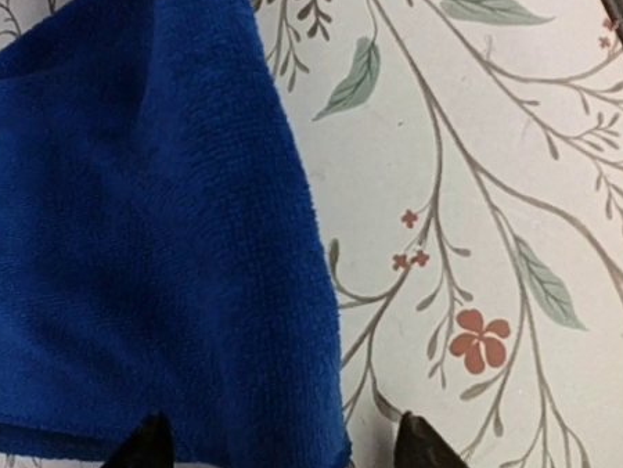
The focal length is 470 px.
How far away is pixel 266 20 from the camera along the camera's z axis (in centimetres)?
13.2

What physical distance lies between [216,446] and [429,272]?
2.74 inches

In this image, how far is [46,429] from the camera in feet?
0.402

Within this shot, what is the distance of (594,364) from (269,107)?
0.102m

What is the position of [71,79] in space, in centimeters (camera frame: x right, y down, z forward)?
(-7.7, -4.9, 13.2)

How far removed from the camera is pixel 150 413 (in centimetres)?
11.7

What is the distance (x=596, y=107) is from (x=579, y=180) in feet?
0.073

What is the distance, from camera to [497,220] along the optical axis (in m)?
0.114

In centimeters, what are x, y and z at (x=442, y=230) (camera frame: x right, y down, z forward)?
(3.3, -0.1, 11.6)

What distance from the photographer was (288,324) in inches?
3.33

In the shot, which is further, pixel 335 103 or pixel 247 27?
pixel 335 103

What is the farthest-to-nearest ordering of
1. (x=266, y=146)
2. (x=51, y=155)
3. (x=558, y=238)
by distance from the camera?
(x=51, y=155) → (x=558, y=238) → (x=266, y=146)

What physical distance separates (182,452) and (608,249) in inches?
4.90

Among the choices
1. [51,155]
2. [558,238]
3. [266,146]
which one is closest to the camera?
[266,146]

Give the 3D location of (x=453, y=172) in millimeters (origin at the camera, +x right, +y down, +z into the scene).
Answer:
(37, -15, 117)

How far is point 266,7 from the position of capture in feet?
0.435

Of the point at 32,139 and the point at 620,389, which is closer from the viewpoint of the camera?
the point at 620,389

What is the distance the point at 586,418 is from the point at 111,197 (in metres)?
0.143

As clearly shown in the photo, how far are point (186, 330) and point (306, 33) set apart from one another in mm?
89

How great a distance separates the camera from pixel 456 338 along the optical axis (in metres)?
0.113

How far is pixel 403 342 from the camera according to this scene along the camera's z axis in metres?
0.115

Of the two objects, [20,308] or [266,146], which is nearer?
[266,146]

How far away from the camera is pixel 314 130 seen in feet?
0.411
